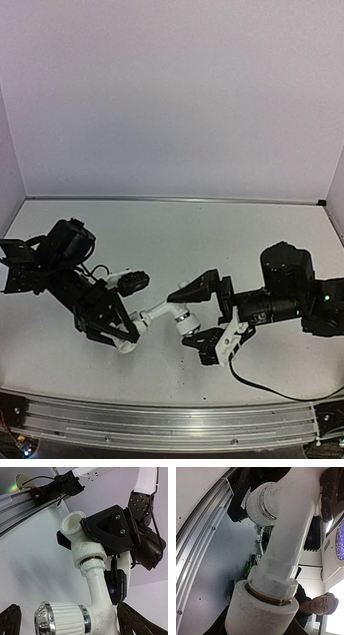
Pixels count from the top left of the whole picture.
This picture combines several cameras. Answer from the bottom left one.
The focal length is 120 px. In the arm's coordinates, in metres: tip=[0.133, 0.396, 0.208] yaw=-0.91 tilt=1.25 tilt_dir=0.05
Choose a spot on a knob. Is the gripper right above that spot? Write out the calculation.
Knob: at (60, 619)
Where the gripper would land: (70, 611)
Gap right in the image ≈ -0.024 m
Gap up in the image ≈ -0.004 m
Image right, in the arm's axes = (cos(yaw), sin(yaw)) = (cos(-0.91), sin(-0.91)) = (0.614, -0.790)
Image up, in the arm's axes = (-sin(yaw), cos(yaw)) = (0.790, 0.614)
Move = gap right × image right + gap up × image up = -0.024 × (0.614, -0.790) + (-0.004) × (0.790, 0.614) = (-0.018, 0.017) m
Target = tip + move = (0.133, 0.396) + (-0.018, 0.017) = (0.115, 0.413) m
Distance to move = √((-0.018)² + 0.017²) = 0.025 m
Lined up (within 0.02 m)? 0.025 ≥ 0.02, so no
